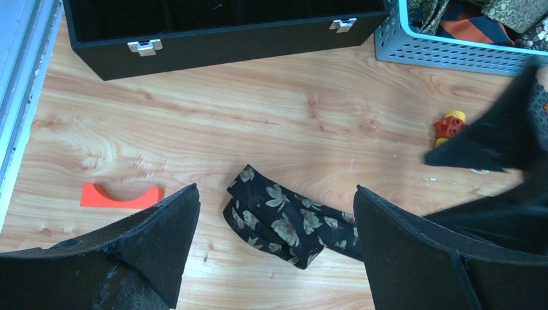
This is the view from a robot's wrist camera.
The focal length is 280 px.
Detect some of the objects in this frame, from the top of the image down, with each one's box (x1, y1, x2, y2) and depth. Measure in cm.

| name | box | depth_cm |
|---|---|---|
| blue plastic basket | [375, 0, 548, 76] | 35.9 |
| black box | [63, 0, 388, 80] | 32.3 |
| patterned necktie | [436, 2, 514, 46] | 35.6 |
| black floral necktie | [223, 165, 362, 269] | 30.6 |
| red arch block | [80, 183, 163, 209] | 29.0 |

